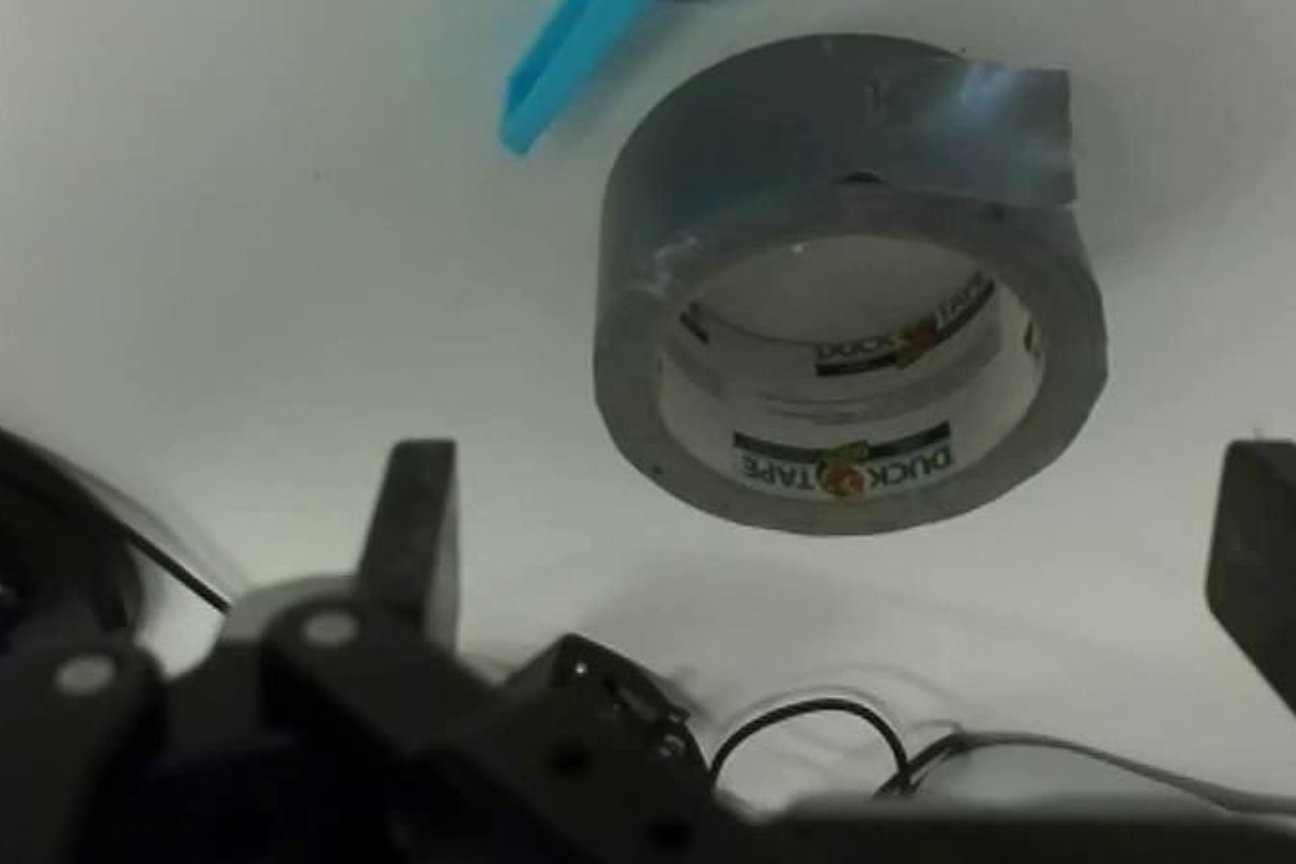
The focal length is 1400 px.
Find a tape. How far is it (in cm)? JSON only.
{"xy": [845, 299], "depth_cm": 33.7}
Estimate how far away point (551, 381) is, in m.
0.368
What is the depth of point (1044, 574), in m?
0.417
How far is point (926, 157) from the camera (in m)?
0.258
